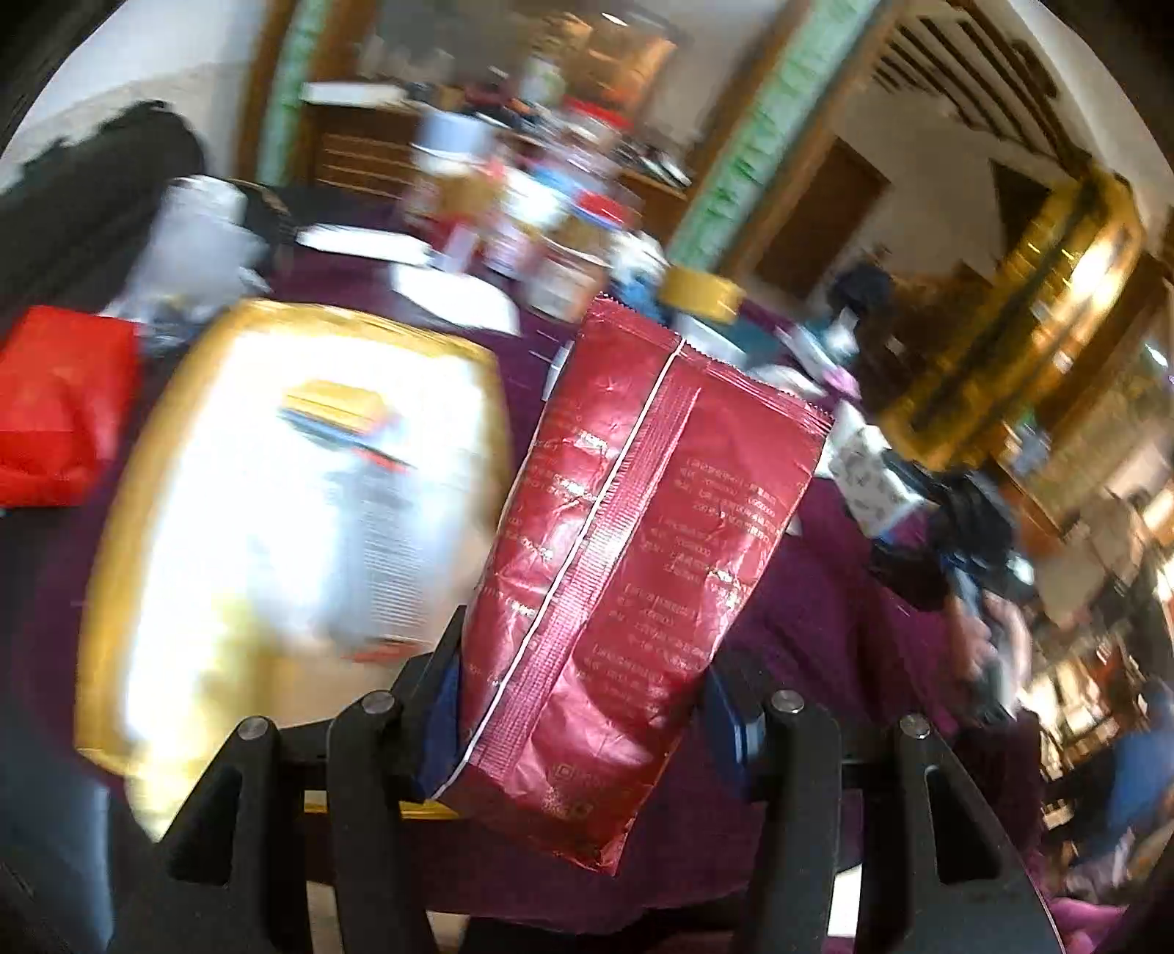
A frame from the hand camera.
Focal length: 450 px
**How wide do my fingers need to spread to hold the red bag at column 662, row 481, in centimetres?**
Measured across, the red bag at column 662, row 481 comes to 5.4 cm.

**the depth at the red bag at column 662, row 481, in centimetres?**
From where the picture was taken, the red bag at column 662, row 481 is about 9.7 cm away.

